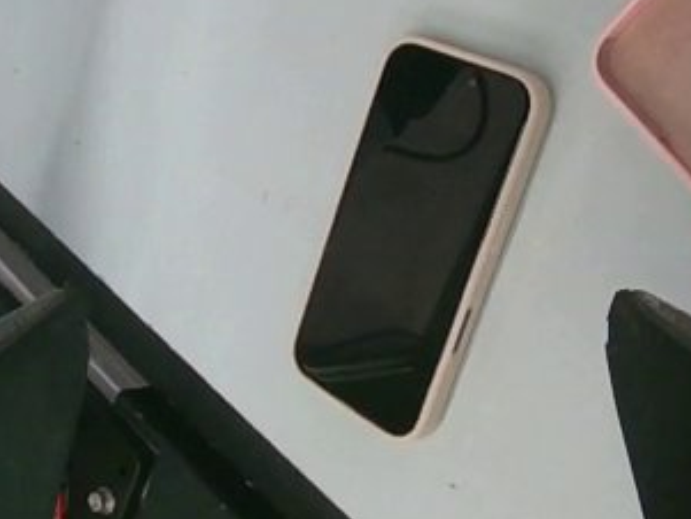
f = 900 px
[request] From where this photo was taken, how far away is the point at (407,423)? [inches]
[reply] 13.7in
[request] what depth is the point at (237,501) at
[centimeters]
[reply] 42.9cm
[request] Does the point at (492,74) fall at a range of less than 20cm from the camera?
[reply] No
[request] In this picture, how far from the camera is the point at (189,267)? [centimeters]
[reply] 44.7cm
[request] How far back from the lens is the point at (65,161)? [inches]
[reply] 20.3in
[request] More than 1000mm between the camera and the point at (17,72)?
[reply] No
